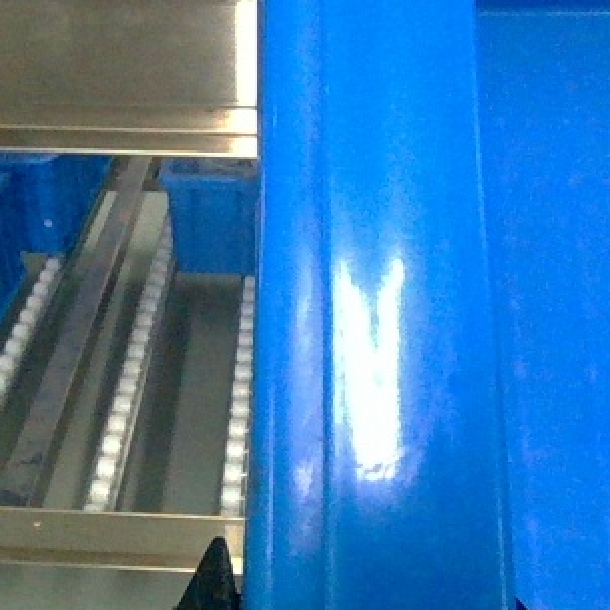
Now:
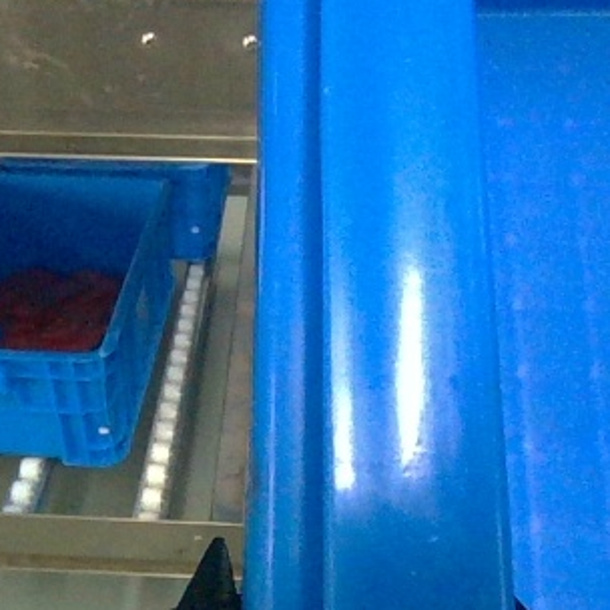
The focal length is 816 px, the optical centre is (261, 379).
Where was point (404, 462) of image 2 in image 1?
moved
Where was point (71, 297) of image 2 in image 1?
out of view
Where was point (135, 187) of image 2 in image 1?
out of view
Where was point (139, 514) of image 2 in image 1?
out of view
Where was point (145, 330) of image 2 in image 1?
out of view
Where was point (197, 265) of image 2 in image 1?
[54, 258]
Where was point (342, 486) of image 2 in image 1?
moved
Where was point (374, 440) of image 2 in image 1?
moved
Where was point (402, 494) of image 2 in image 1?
moved
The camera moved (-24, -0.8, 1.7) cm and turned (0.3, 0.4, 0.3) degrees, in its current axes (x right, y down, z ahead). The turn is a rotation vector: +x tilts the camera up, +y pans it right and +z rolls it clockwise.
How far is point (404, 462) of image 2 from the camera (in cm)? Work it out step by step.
Same point in image 1: it moved, so can't triangulate
Estimated depth ≈ 6.8 cm
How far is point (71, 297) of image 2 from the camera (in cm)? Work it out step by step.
Same point in image 1: out of view, so can't triangulate
Estimated depth ≈ 113.2 cm
